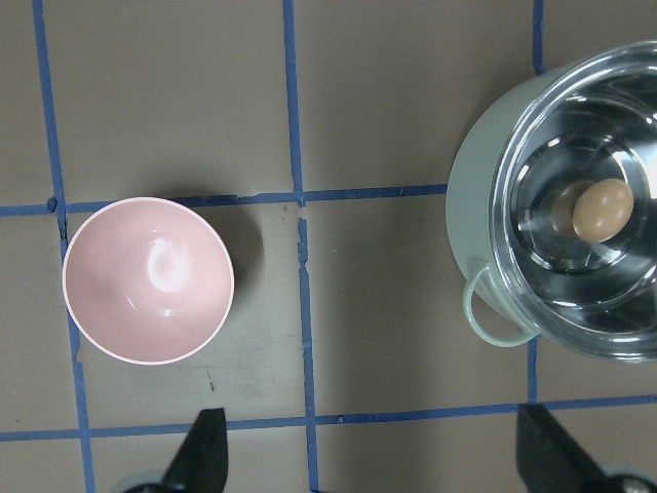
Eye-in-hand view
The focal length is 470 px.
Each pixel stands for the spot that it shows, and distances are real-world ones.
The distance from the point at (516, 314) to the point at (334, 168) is 22.1 centimeters.
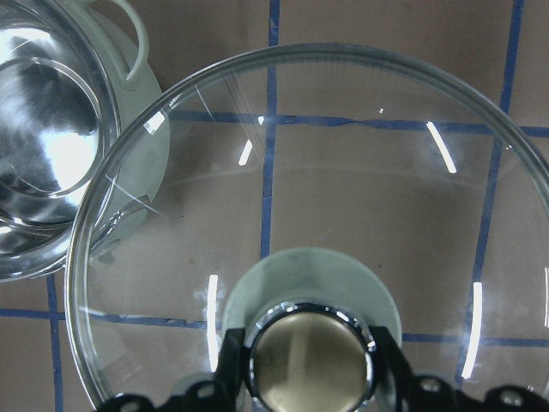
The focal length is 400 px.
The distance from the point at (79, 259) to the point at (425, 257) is 35.2 centimeters.
